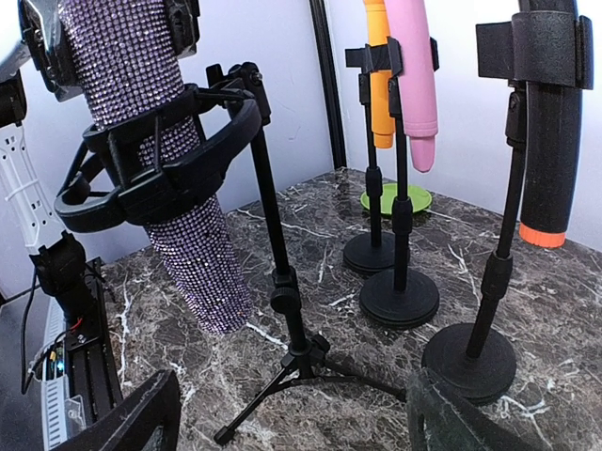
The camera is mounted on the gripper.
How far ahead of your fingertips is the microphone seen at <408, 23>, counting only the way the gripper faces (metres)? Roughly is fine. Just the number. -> 0.20
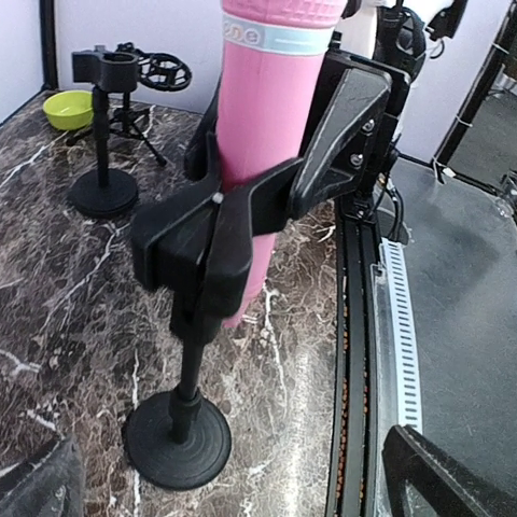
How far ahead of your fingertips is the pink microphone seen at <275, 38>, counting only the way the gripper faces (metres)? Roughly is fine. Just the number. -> 0.05
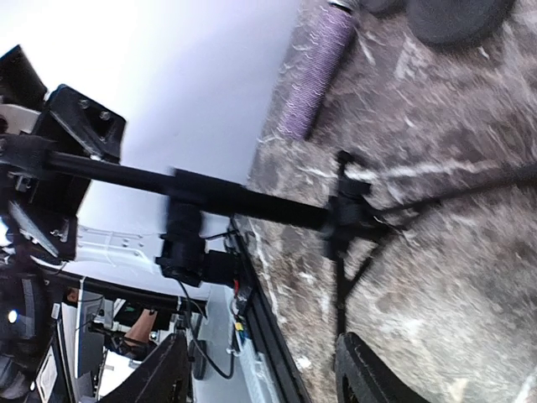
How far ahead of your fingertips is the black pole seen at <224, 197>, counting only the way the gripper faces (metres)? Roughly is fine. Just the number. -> 0.07
